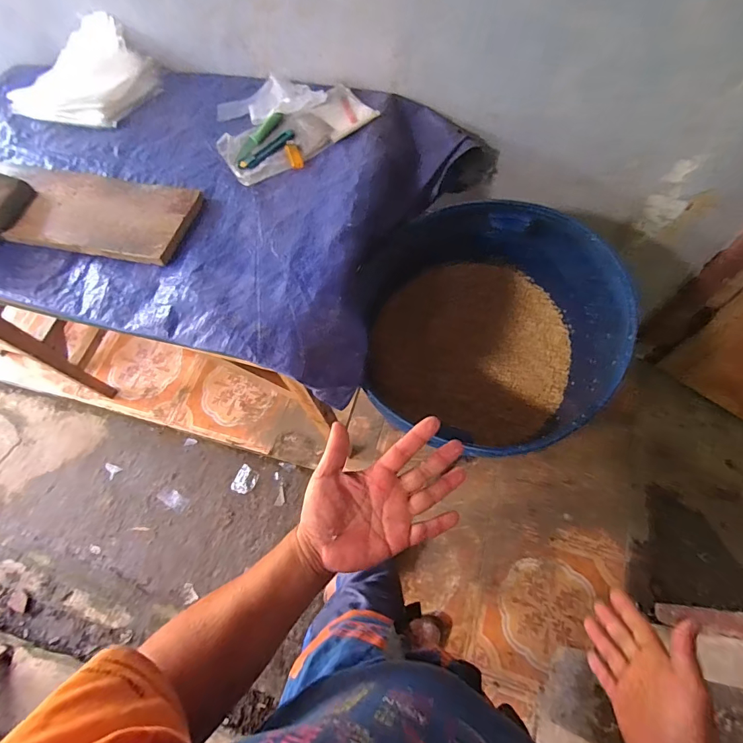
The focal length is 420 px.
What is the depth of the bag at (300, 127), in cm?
90.9
